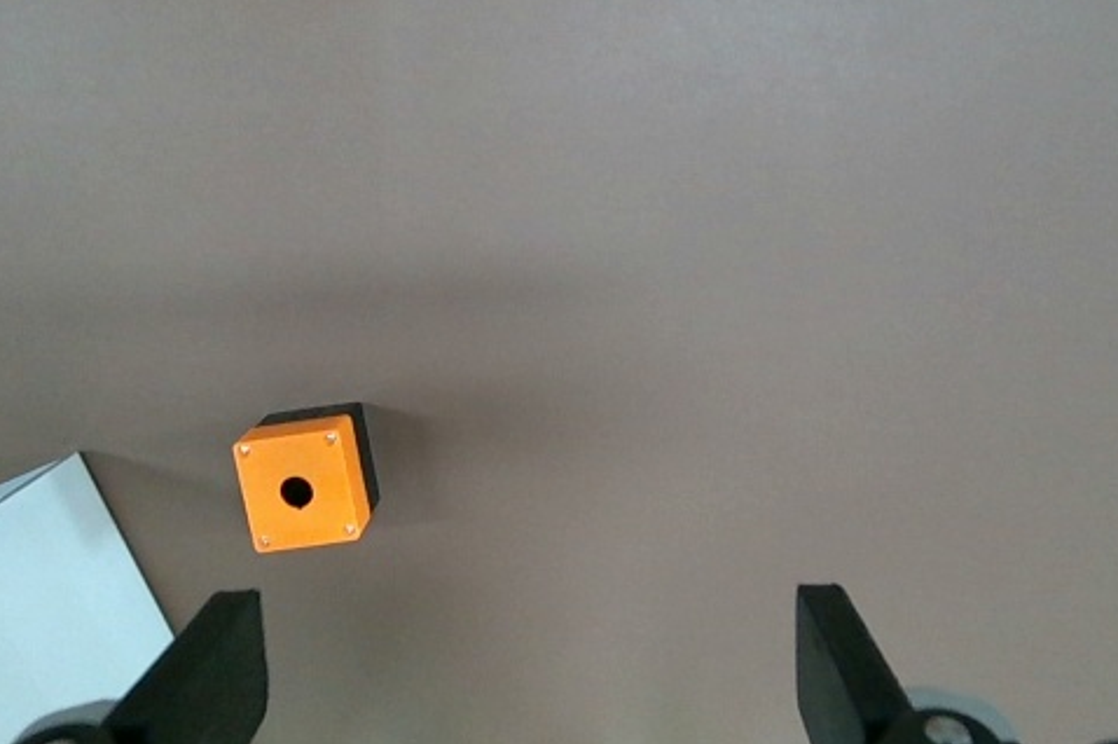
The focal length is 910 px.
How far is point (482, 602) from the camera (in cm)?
67.7
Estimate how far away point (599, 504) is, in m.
0.663
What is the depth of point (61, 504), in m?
0.613
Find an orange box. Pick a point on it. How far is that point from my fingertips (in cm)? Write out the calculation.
Where the fingertips would meet: at (530, 600), depth ≈ 16.4 cm
Orange box: at (307, 471), depth ≈ 59.3 cm
Forward = object depth - fingertip depth = 59.3 - 16.4 = 42.9 cm
Right of the fingertips ≈ -17.5 cm
Down from the fingertips ≈ 7.2 cm
Total distance = √(forward² + right² + down²) = √(42.9² + (-17.5)² + 7.2²) = 46.9 cm
